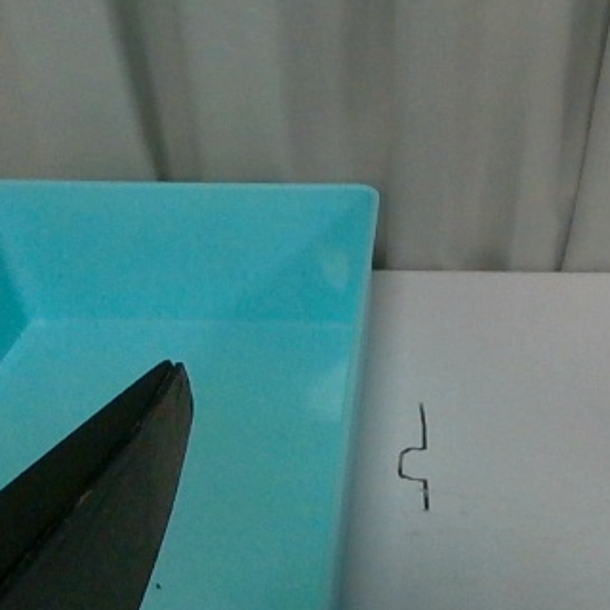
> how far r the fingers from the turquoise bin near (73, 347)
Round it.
About 44 centimetres from the turquoise bin near (73, 347).
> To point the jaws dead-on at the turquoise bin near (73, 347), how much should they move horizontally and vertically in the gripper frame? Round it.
Move the gripper 22 centimetres left and 24 centimetres down.
